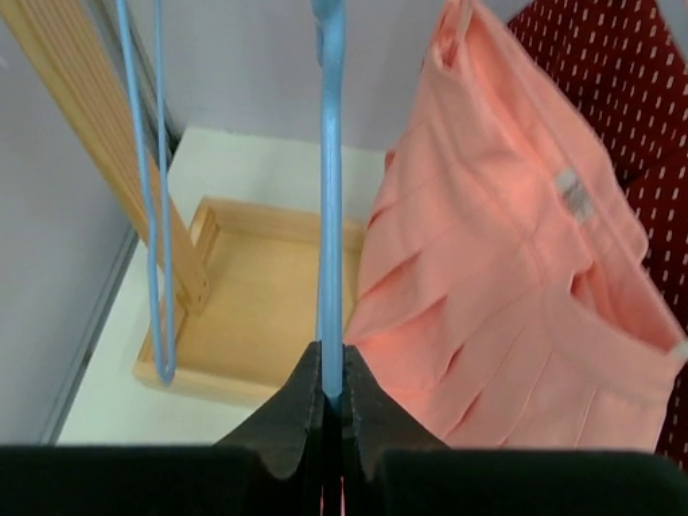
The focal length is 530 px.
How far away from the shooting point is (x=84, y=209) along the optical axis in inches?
24.70

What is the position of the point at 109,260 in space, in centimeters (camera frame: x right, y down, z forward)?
(-30.7, 0.4, 68.6)

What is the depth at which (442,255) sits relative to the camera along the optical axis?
464 millimetres

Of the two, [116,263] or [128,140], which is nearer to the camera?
[128,140]

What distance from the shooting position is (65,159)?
58.1 cm

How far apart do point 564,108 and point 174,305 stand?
1.437 feet

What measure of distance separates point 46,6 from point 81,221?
372 millimetres

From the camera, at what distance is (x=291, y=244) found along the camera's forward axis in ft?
2.228

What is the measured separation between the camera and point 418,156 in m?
0.440

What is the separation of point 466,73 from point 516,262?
0.470 feet

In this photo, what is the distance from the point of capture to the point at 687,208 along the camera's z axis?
0.293 metres

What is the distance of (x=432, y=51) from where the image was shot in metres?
0.378

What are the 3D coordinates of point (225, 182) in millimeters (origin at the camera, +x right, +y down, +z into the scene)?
(-164, -104, 736)

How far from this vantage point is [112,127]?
37.9 cm

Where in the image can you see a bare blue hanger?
(329,163)

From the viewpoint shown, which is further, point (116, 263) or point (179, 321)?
point (116, 263)

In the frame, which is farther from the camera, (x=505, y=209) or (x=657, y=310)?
(x=505, y=209)

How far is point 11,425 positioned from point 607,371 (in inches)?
22.58
